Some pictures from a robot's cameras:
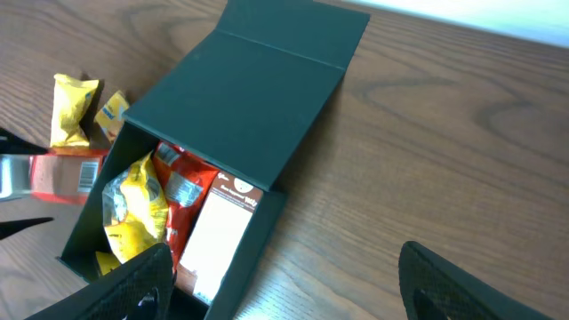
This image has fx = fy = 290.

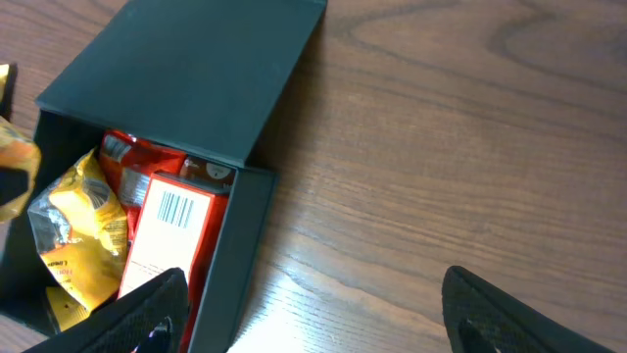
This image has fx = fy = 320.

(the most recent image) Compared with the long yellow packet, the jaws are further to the right in the image.
